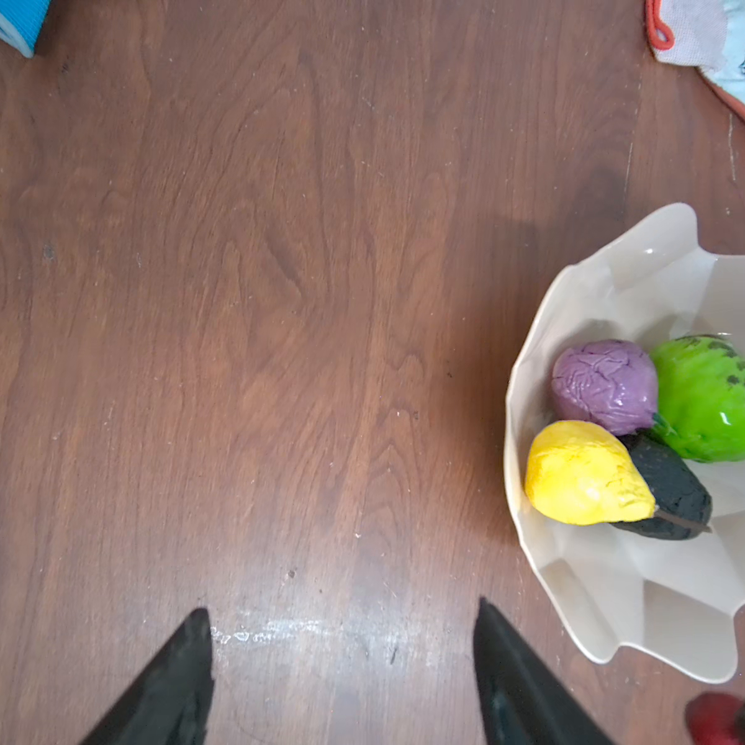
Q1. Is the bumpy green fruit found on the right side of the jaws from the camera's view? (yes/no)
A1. Yes

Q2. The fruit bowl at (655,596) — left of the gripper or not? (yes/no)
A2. No

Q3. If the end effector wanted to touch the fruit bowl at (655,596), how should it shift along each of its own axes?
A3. 7.8 inches to the right, 5.8 inches down and 4.6 inches forward

